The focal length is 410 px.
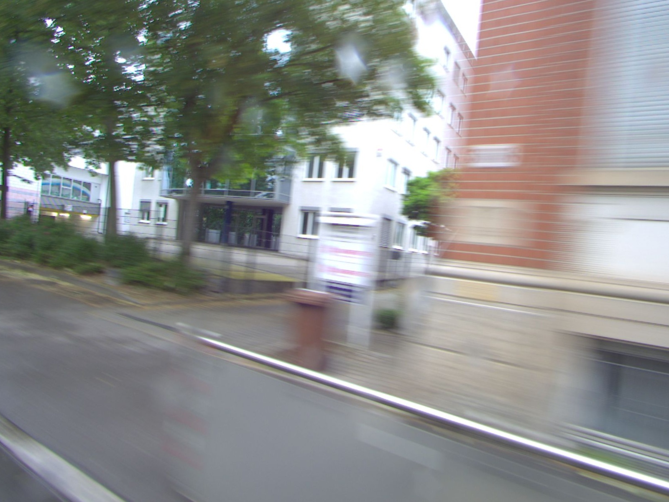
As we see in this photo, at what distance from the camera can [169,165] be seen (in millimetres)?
9671

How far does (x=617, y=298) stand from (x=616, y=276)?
24cm

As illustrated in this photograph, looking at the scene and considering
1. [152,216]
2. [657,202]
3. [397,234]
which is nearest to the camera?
[657,202]

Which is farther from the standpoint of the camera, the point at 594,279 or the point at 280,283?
the point at 280,283

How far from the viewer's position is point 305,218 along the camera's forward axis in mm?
26770

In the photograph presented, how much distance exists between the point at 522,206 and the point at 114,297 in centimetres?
750

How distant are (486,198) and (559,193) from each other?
58 centimetres

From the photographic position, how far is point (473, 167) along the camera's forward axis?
371 cm

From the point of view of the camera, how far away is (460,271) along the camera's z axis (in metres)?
3.62

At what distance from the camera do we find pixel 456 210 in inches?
148

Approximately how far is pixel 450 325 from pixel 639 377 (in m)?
1.46

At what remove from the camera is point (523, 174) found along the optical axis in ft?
11.4

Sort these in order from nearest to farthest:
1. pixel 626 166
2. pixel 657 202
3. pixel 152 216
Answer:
pixel 657 202 < pixel 626 166 < pixel 152 216

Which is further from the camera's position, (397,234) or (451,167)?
(397,234)

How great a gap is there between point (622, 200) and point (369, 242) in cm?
317

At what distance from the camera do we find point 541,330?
128 inches

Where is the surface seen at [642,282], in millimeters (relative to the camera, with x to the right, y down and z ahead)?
(2367, 233, 3128)

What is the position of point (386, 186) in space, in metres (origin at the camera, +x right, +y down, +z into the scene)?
(2.97, -3.58, 23.81)

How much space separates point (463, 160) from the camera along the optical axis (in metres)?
3.77

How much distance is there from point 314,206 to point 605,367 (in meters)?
21.5

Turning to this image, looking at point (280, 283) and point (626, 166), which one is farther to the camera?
point (280, 283)

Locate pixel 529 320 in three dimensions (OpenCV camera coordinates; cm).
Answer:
(156, 53, 326)

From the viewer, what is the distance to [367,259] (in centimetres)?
588
